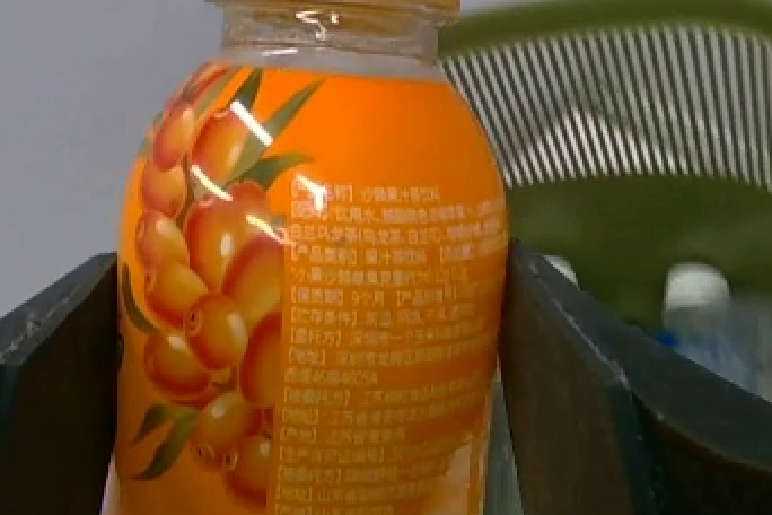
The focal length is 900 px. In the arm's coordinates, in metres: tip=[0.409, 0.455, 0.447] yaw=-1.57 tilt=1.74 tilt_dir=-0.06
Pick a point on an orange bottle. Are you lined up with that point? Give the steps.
Orange bottle: pixel (310, 249)
Going straight down, the gripper lands at: (316, 268)
Gap right in the picture ≈ 0.011 m
Gap up in the picture ≈ -0.022 m (as if seen from straight overhead; perspective puts the point's pixel above the landing spot)
Picture right, in the arm's axes = (cos(yaw), sin(yaw)) = (cos(-1.57), sin(-1.57)) = (0.001, -1.000)
Picture up, in the arm's axes = (-sin(yaw), cos(yaw)) = (1.000, 0.001)
Move = gap right × picture right + gap up × picture up = 0.011 × (0.001, -1.000) + (-0.022) × (1.000, 0.001) = (-0.022, -0.011) m
Goal = tip + move = (0.409, 0.455) + (-0.022, -0.011) = (0.387, 0.444) m
Length of the move = √((-0.022)² + (-0.011)²) = 0.025 m
Lined up (within 0.02 m)? 0.025 ≥ 0.02, so no
